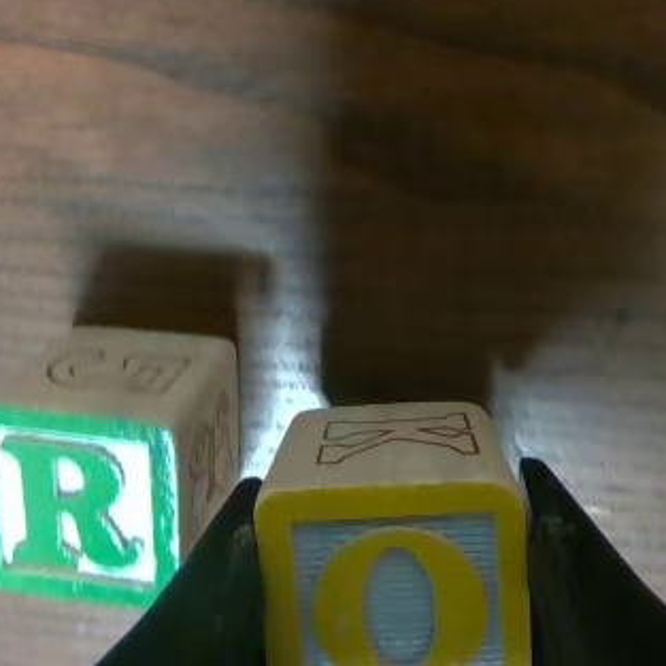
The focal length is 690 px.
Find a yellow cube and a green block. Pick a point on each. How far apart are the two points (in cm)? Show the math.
Yellow cube: pixel (390, 505), depth ≈ 7.7 cm
Green block: pixel (69, 473), depth ≈ 9.1 cm
Difference in the image plane ≈ 4.2 cm
Depth difference = 9.1 - 7.7 = 1.4 cm
Straight-line distance = sqrt(difference in the image plane^2 + depth difference^2) = sqrt(4.2^2 + 1.4^2) = 4.4 cm
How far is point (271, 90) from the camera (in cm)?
10.5
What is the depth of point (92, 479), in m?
0.091
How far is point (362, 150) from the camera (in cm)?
10.6
